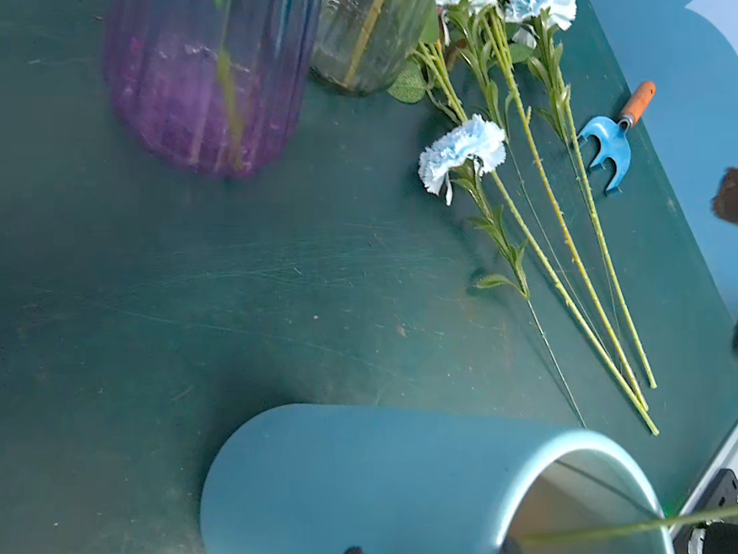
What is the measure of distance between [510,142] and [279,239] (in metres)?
0.245

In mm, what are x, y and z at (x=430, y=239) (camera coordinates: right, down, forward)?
(51, -27, 358)

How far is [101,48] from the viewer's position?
0.295 metres

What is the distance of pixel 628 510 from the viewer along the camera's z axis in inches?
4.52

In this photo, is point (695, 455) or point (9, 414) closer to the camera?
point (9, 414)

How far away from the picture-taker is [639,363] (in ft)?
1.408

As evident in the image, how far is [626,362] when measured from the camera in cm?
41.9

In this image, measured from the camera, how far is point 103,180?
0.277 meters

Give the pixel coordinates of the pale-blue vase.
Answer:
(352, 472)

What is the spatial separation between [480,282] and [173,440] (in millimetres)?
238

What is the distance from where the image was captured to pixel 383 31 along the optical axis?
30.4 centimetres

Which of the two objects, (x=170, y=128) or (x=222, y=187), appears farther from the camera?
(x=222, y=187)

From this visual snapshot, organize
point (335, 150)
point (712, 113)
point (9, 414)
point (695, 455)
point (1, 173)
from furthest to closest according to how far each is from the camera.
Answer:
point (712, 113) → point (695, 455) → point (335, 150) → point (1, 173) → point (9, 414)

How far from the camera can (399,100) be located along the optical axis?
0.378 m

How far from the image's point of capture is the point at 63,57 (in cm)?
28.5

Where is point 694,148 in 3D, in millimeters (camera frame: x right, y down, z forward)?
(429, -158, 541)

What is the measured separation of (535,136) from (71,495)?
1.432ft

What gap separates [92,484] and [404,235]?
233mm
